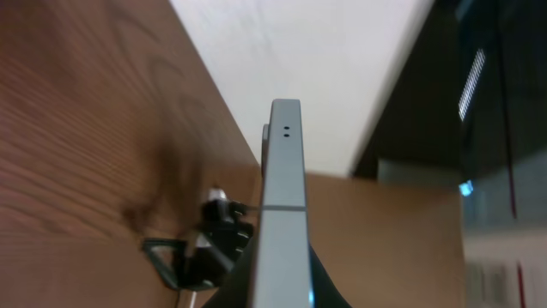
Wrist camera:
Please tell me whether the spot at pixel x=75, y=63 or the spot at pixel x=157, y=194 is farther from the camera.
the spot at pixel x=157, y=194

how far away is the spot at pixel x=54, y=145 from the camera in this shot
roughly 277 mm

distance from camera to the spot at pixel x=381, y=185?
roughly 1070 mm

What's the distance from my viewpoint to the spot at pixel x=176, y=44?
roughly 456 mm

Between the spot at pixel x=537, y=178 and the spot at pixel x=436, y=232, which is nearer the lens?
the spot at pixel x=436, y=232

